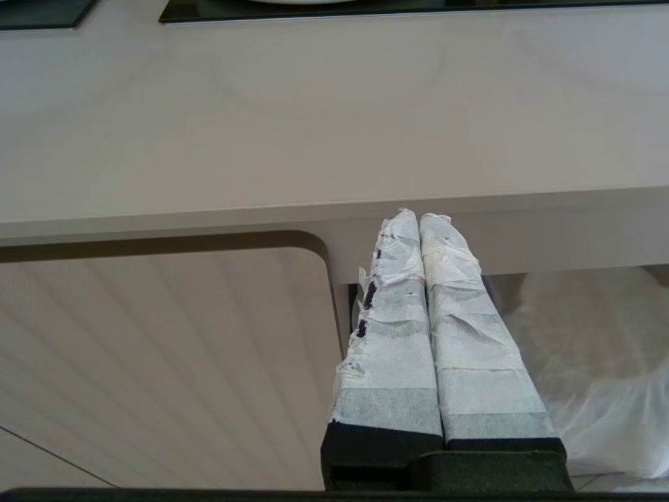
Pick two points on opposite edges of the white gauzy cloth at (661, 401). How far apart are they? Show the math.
Physical size: about 31.0 cm
Endpoints: (655, 279), (666, 474)
Size in the image = sqrt((666 - 655)^2 + (474 - 279)^2) = 195 px
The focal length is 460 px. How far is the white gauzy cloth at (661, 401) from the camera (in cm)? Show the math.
Depth = focal length * physical size / size in the image = 460 * 31.0 / 195 = 73.1 cm
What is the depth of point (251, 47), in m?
0.419
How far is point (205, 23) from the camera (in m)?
0.450
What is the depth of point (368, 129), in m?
0.337
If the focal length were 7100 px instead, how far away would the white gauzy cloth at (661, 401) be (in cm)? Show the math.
Depth = focal length * physical size / size in the image = 7100 * 31.0 / 195 = 1128.7 cm
